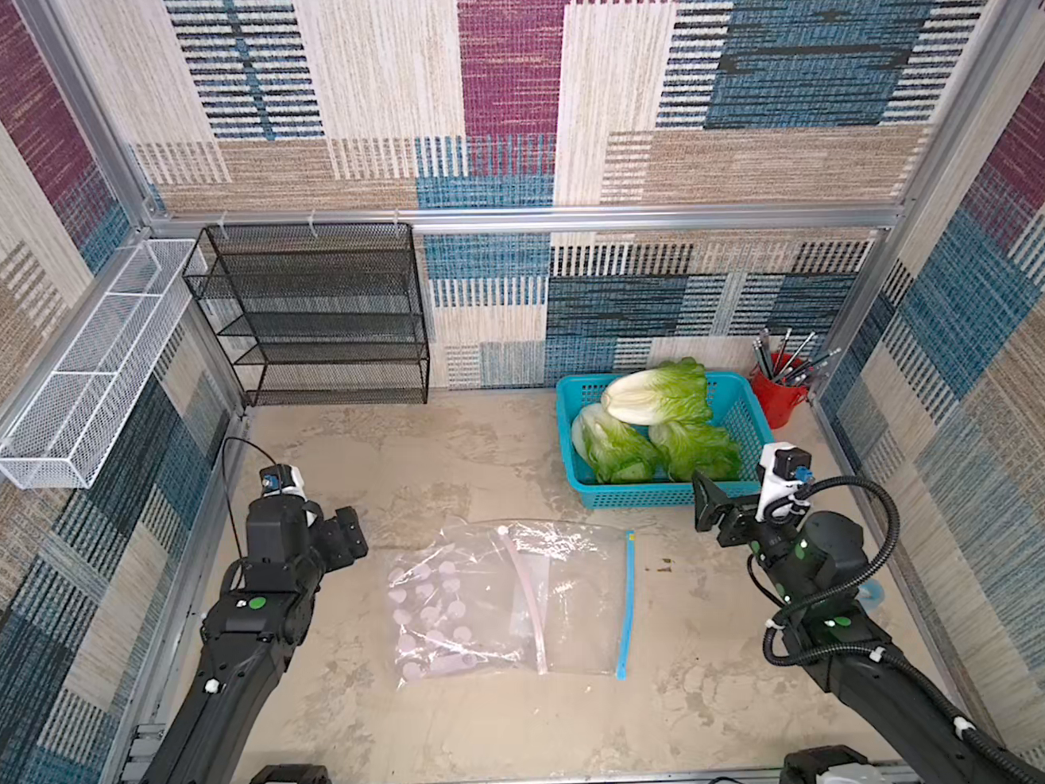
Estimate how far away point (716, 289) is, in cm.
110.1
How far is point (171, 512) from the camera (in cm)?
102.6
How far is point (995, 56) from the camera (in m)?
0.777
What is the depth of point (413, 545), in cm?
101.5
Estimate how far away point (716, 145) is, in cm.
89.2
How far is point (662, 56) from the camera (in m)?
0.792
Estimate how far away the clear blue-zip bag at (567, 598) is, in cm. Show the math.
Edges: (564, 673), (570, 522)
True span ≈ 24.5 cm
Apparent span = √((570 - 564)² + (673 - 522)²) = 151 px
Focal length ≈ 600 px
Distance from the camera = focal length × true span / apparent span = 600 × 24.5 / 151 = 97.4 cm
